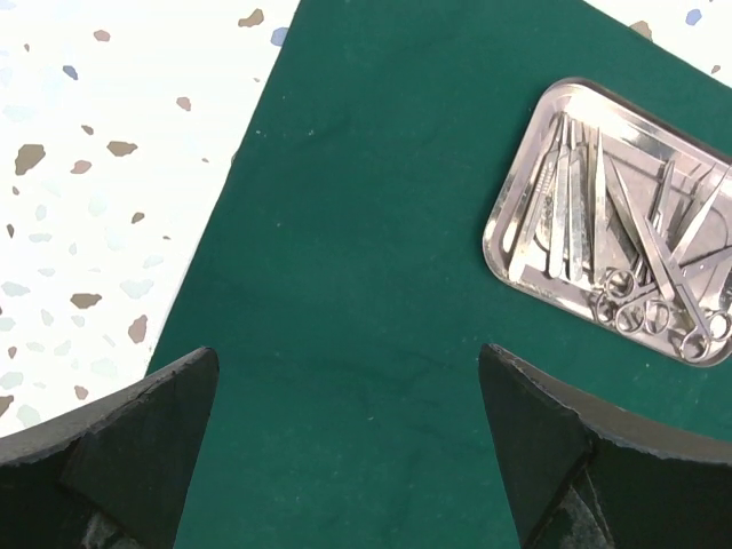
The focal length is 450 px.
remaining stroke from the jaw tips to the tray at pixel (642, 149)	233 mm
TCP lateral offset to the tray	227 mm right
